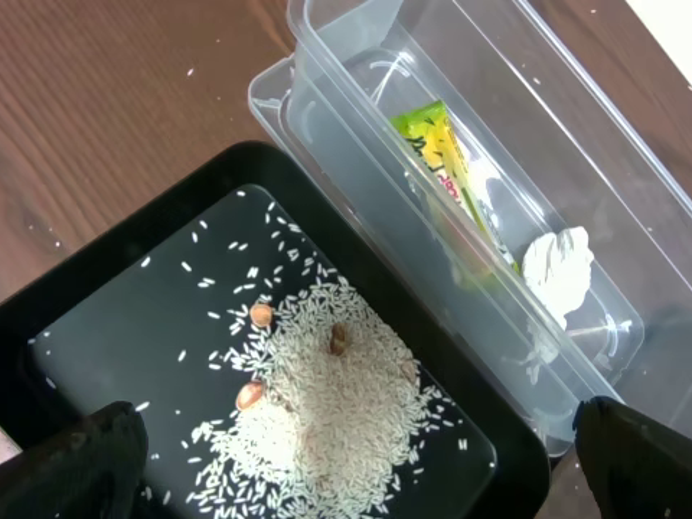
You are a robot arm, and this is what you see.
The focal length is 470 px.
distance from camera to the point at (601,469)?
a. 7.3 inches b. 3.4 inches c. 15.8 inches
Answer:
b
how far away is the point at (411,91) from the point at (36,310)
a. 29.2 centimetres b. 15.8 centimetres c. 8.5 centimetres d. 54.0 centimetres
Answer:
a
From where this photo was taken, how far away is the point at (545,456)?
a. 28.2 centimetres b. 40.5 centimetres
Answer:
a
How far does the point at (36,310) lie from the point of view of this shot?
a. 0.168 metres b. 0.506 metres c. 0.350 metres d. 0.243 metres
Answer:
d
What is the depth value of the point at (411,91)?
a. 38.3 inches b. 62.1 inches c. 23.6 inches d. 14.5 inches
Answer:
d
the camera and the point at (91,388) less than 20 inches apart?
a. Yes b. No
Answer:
a
